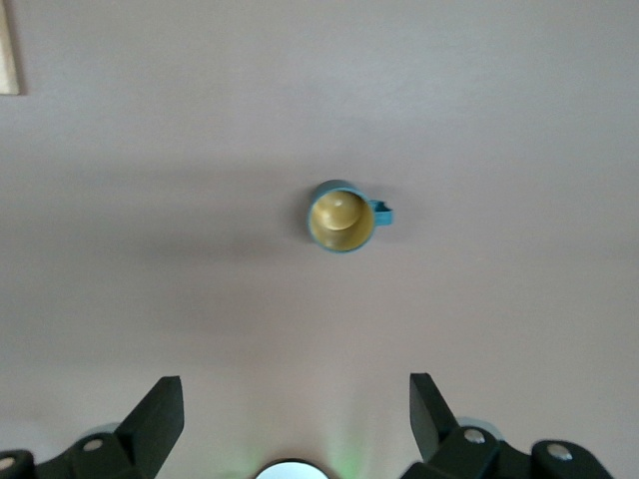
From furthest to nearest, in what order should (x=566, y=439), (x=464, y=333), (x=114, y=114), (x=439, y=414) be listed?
(x=566, y=439) > (x=464, y=333) > (x=114, y=114) > (x=439, y=414)

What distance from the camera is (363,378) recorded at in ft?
2.098

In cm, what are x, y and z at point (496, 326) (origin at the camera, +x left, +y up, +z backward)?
(-27.9, -13.7, -61.3)

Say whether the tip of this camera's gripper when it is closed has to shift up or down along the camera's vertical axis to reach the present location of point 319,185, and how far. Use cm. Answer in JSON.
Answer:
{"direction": "up", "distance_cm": 13.8}

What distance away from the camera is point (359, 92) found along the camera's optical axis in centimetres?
50.7

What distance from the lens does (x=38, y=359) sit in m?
0.622

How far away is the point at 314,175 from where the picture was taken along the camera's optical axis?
1.770 ft

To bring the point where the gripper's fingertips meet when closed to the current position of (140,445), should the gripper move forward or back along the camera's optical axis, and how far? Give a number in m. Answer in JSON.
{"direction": "back", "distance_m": 0.048}

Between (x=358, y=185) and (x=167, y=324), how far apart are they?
1.207ft

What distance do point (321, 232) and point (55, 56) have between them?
41.2 cm

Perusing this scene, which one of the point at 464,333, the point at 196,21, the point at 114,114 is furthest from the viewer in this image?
the point at 464,333

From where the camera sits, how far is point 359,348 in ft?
2.040

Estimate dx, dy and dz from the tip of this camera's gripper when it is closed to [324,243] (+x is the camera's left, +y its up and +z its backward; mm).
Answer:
(-15, 56, -360)

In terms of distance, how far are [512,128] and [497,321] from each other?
29.6 centimetres

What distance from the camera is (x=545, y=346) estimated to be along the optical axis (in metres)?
0.625

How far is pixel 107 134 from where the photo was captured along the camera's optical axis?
0.519m

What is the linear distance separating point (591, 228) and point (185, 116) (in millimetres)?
602

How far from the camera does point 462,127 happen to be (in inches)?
20.54

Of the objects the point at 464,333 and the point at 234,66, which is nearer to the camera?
the point at 234,66

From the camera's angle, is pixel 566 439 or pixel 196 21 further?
pixel 566 439

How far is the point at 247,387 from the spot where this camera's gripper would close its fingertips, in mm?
525

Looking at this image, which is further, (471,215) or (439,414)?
(471,215)

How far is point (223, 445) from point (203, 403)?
0.094m

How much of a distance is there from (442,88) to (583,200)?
265 mm

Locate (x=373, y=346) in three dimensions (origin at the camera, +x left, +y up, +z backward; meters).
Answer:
(-0.084, -0.170, -0.622)

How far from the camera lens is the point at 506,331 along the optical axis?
2.020ft

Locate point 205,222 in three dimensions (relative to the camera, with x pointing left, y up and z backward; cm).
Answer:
(16.8, 2.8, -55.7)
